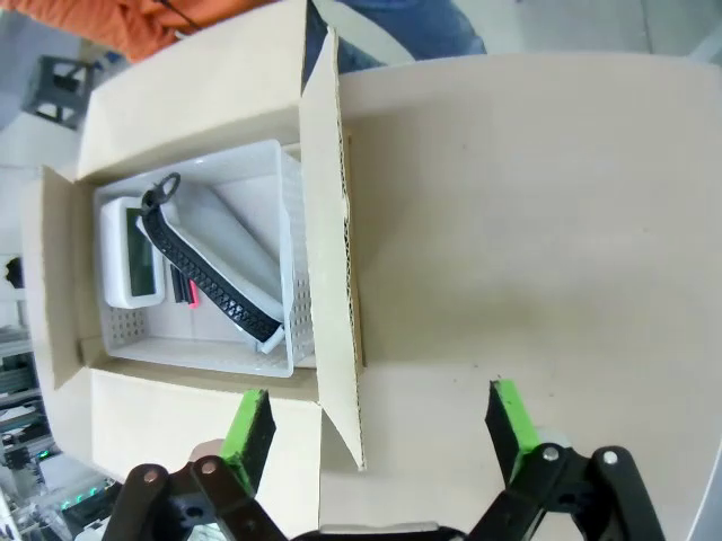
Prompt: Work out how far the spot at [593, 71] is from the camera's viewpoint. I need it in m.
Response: Looks like 0.308 m.

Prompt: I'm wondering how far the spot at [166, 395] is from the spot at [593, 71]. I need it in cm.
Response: My estimate is 51.6 cm.

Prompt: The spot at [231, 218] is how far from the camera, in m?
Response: About 0.400 m.

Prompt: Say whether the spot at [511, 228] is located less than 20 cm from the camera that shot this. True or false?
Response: false

